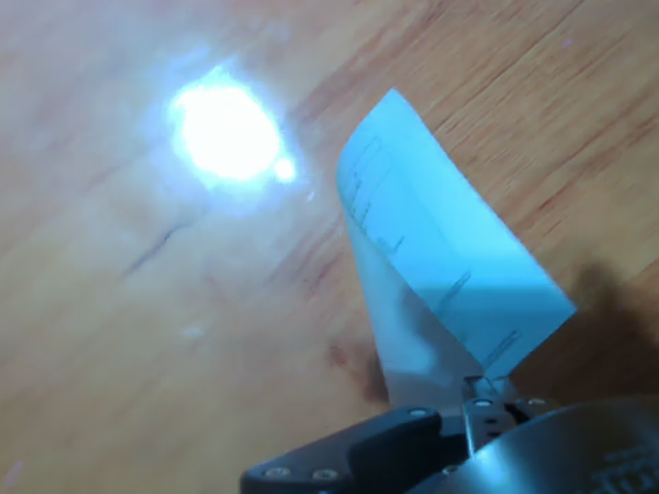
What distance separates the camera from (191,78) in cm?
42.7

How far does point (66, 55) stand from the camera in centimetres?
42.4

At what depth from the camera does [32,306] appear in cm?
43.2

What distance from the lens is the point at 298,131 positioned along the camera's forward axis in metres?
0.432

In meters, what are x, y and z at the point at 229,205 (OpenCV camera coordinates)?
(-0.068, -0.029, 0.433)

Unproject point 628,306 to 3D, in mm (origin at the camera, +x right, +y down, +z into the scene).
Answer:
(222, 45, 447)

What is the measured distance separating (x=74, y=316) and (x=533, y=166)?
334 mm

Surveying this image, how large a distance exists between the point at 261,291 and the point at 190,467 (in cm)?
13.3

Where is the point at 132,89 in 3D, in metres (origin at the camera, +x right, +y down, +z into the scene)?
(-0.130, -0.104, 0.426)

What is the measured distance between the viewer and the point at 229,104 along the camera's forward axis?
1.407 feet

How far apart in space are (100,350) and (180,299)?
6.2 cm

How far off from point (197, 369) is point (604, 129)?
1.108ft

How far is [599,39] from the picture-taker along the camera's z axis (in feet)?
1.431

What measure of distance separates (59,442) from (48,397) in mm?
32

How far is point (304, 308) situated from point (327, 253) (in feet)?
0.138

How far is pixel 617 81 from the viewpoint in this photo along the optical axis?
0.438m

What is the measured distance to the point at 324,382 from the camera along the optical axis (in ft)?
1.455

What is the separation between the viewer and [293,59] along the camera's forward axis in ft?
1.408
